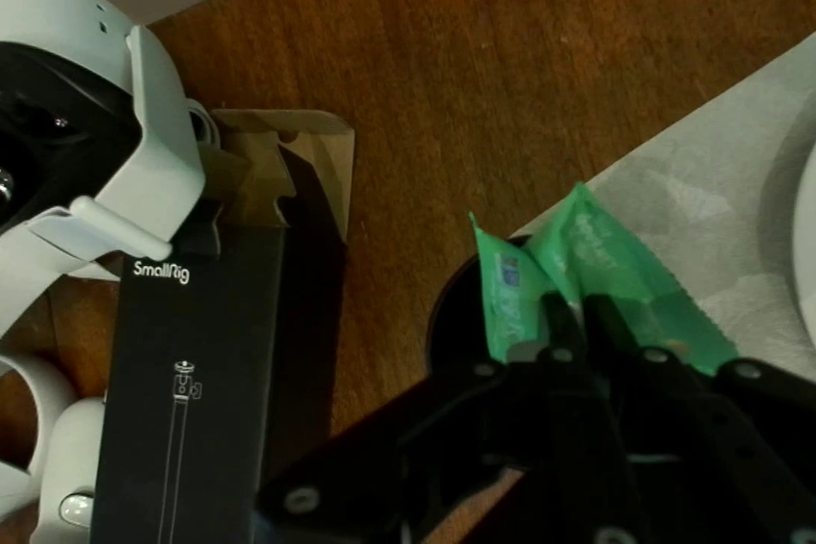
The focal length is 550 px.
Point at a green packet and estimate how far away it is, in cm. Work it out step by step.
Location: (517, 284)
Edge pixels: (483, 288), (549, 280)
Apparent span = sqrt((549 - 483)^2 + (288 - 280)^2) = 66 px
Physical span: about 2.0 cm
Distance = focal length * physical span / apparent span = 550 * 2.0 / 66 = 16.7 cm
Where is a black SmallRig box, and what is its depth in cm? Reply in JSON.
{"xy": [225, 341], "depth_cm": 24.7}
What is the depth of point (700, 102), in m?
0.278
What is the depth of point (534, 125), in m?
0.294
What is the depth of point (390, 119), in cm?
31.2
